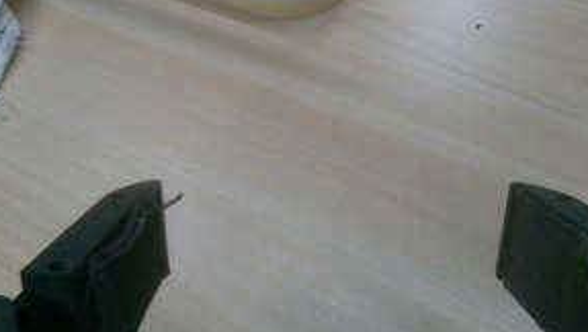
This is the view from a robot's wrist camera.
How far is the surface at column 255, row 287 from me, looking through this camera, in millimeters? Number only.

133

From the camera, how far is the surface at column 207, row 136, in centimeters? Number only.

16.6

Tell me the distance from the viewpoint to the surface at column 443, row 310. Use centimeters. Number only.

12.7

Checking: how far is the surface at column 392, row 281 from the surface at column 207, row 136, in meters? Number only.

0.084

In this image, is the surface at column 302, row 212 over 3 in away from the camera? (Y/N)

Y

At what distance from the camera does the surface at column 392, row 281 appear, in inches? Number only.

5.2

